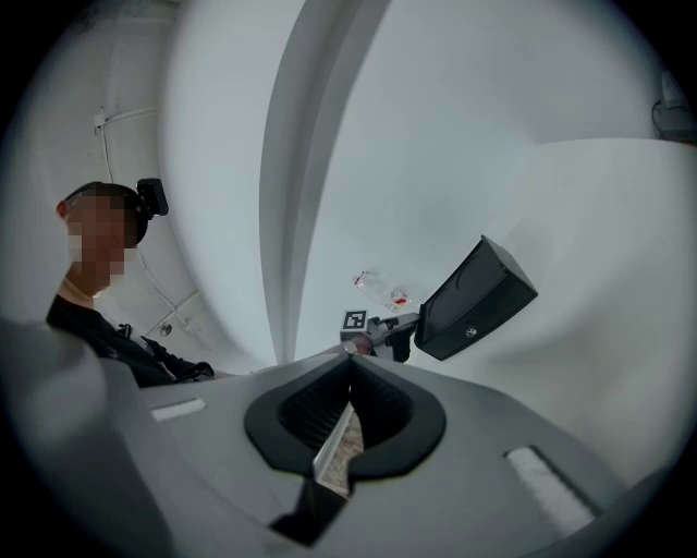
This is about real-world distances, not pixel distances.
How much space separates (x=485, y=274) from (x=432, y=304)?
0.169 m

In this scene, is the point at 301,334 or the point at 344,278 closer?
the point at 344,278

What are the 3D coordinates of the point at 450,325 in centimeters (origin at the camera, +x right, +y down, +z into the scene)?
(18.0, 8.9, 26.3)

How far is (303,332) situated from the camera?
3.999 feet

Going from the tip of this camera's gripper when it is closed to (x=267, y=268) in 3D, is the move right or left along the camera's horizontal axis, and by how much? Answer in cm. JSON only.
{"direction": "left", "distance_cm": 39.8}

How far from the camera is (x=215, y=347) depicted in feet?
7.359

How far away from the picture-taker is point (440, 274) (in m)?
0.566

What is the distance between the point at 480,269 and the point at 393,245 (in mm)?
354

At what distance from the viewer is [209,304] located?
1730 mm

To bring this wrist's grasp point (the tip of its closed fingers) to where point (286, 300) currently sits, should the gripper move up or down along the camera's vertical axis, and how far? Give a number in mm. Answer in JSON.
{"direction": "down", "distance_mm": 109}

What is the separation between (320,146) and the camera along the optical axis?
1.555ft

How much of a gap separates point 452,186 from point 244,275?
40.25 inches

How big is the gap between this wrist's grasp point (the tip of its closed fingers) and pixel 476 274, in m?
0.289

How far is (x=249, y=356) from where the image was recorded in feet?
7.753

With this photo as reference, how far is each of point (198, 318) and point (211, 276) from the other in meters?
1.347

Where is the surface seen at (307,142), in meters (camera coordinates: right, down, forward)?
(-0.149, -0.471, 0.478)

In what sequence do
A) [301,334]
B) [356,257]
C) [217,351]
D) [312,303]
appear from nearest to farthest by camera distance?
[356,257], [312,303], [301,334], [217,351]

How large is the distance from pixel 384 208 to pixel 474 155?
1.036 ft

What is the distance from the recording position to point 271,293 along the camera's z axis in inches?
35.43

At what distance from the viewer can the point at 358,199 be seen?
1.766ft

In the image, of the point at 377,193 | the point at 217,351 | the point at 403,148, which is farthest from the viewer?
the point at 217,351

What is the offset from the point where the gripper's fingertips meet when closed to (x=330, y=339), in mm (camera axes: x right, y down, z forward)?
(-129, 391, 997)

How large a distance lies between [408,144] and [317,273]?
0.646 m

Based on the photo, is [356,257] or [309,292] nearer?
[356,257]

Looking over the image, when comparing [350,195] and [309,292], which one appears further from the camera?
[309,292]

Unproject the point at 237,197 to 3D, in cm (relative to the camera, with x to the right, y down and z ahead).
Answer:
(-44.5, -31.1, 54.5)

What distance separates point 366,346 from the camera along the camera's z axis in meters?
0.331
